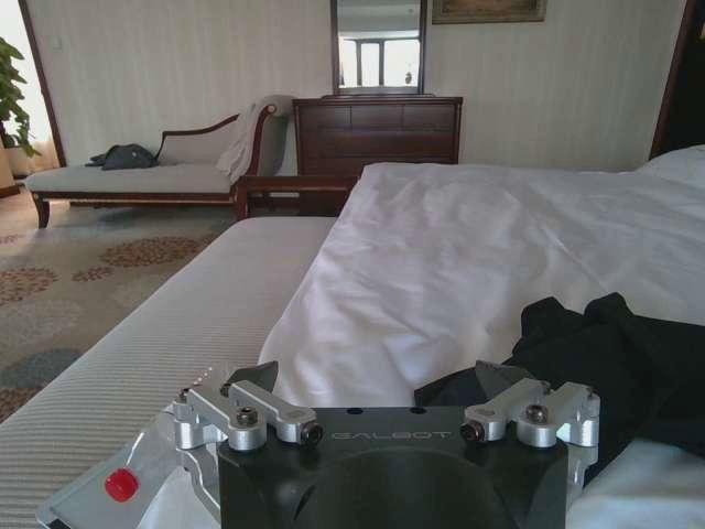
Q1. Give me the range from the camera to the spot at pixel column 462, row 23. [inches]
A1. Somewhere near 121.9 inches.

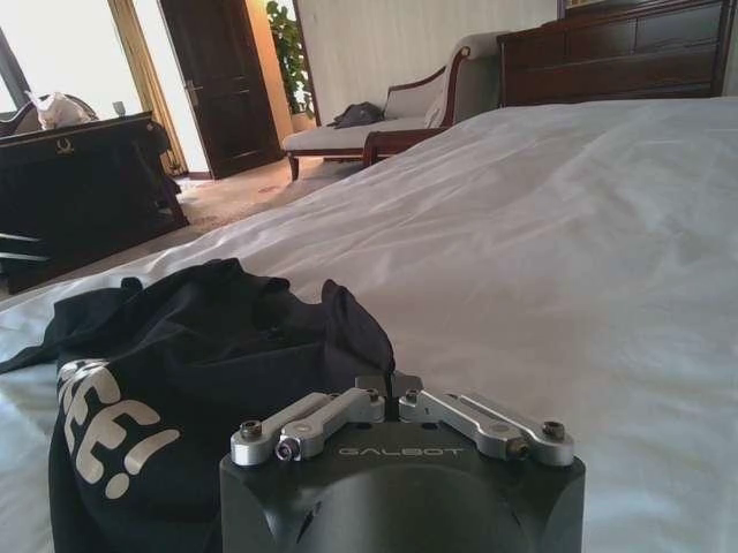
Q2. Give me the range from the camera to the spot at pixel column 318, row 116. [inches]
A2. Somewhere near 175.8 inches.

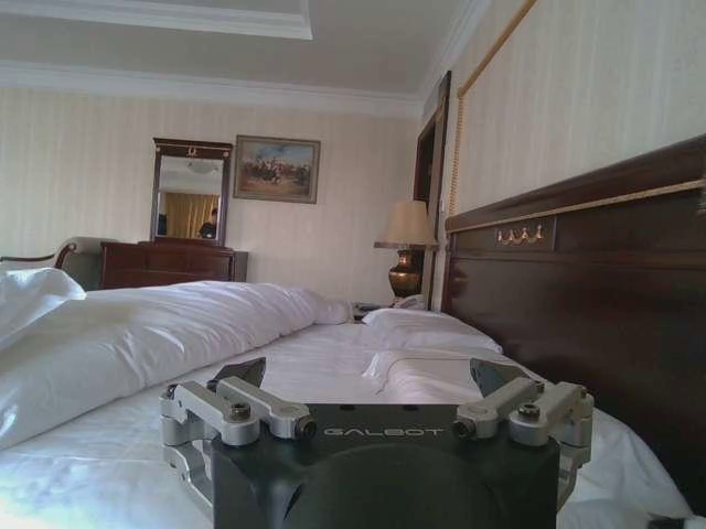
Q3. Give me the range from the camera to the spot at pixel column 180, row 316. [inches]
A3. Somewhere near 46.5 inches.

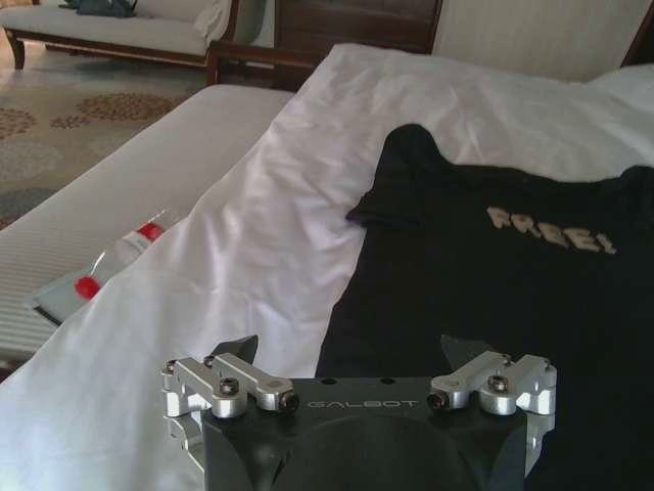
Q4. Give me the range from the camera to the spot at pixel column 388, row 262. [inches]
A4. Somewhere near 17.8 inches.

